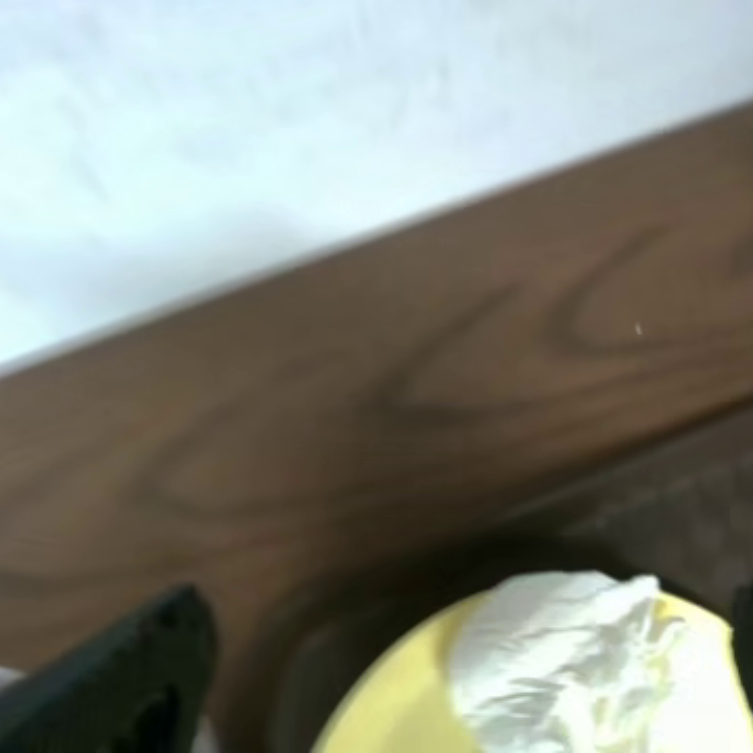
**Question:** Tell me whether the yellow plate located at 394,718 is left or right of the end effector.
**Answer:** Left.

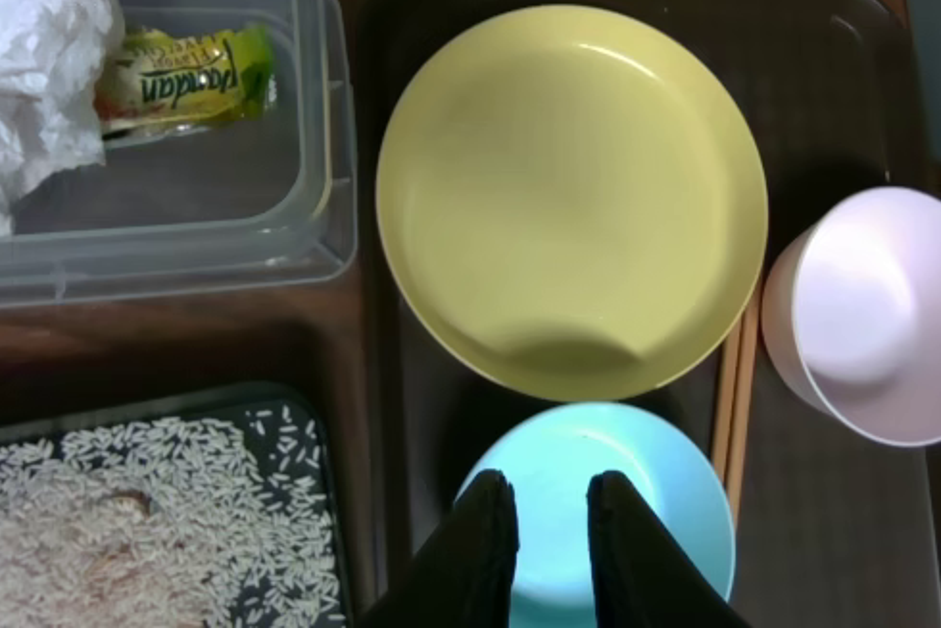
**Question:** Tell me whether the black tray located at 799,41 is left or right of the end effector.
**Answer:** Right.

